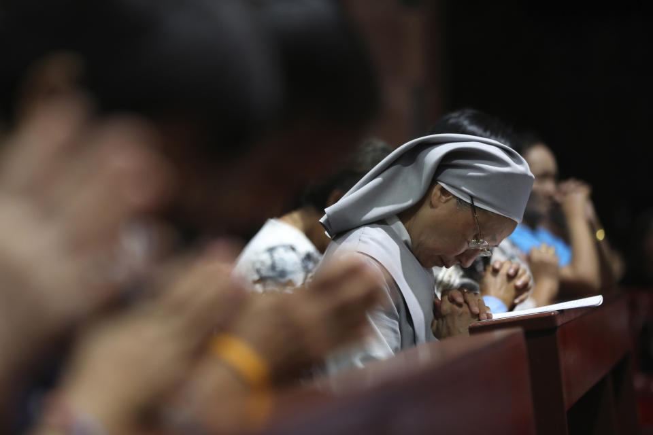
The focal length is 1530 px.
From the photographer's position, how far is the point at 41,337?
1.68m

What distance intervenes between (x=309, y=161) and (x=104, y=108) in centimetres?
46

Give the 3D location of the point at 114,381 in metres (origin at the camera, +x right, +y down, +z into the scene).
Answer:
(-0.24, 0.18, 1.72)

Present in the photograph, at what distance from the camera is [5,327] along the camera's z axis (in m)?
1.62

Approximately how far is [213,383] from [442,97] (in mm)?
14325

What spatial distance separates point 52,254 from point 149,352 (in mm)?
190

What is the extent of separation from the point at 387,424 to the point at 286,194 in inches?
21.4

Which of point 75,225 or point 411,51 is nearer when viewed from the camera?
point 75,225

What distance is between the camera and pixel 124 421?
168 centimetres

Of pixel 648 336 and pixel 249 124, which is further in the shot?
pixel 648 336

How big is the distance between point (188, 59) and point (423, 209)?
297 centimetres

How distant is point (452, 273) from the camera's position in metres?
5.86

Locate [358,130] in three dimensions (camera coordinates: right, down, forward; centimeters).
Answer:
(5, -14, 244)

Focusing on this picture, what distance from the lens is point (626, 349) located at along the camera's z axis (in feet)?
25.3

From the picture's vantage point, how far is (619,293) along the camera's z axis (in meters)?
7.98

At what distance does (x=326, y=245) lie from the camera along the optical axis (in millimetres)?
6125

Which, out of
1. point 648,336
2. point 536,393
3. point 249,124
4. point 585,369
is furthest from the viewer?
point 648,336

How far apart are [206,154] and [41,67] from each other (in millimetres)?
280

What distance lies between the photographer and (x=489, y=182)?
4816mm

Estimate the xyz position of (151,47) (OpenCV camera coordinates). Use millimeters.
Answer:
(-231, -225, 2023)

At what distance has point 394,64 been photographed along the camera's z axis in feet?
48.3

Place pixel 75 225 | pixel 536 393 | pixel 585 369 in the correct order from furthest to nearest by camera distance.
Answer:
pixel 585 369 > pixel 536 393 > pixel 75 225

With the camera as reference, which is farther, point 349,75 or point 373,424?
point 349,75
